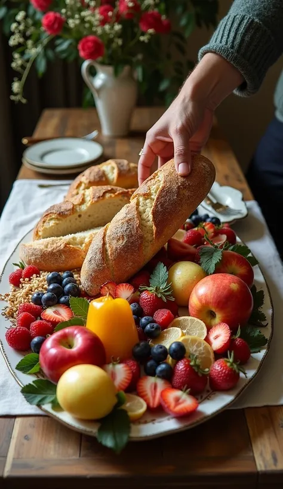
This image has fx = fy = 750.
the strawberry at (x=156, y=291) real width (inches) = 1.9
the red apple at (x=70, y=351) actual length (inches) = 3.2
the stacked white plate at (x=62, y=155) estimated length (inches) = 7.0
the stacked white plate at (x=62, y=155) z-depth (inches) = 64.9
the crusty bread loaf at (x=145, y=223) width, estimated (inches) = 3.2
